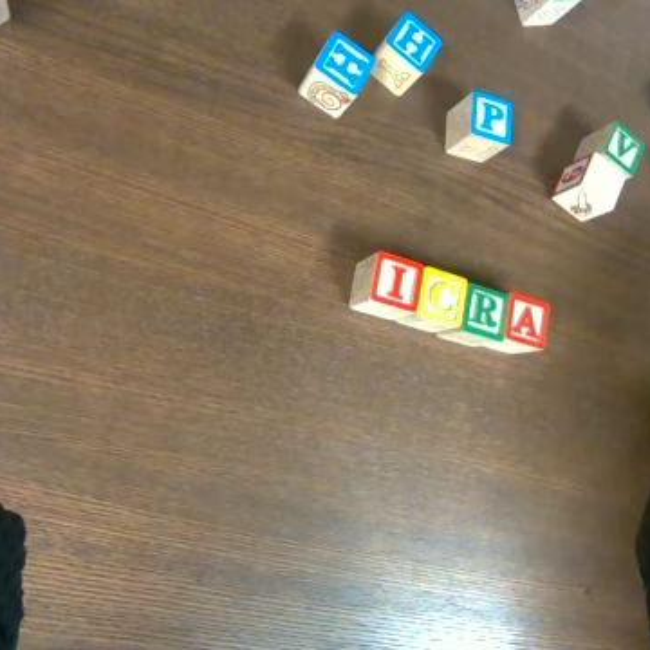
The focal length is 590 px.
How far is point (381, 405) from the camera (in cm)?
35.2
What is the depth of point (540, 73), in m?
0.43
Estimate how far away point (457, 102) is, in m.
0.40
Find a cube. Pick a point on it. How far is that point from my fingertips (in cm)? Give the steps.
Where the fingertips would meet: pixel (307, 533), depth ≈ 9.5 cm
Cube: pixel (334, 80), depth ≈ 33.4 cm
Forward = object depth - fingertip depth = 33.4 - 9.5 = 23.9 cm
Right of the fingertips ≈ 1.3 cm
Down from the fingertips ≈ -17.4 cm
Distance = √(forward² + right² + down²) = √(23.9² + 1.3² + (-17.4)²) = 29.6 cm
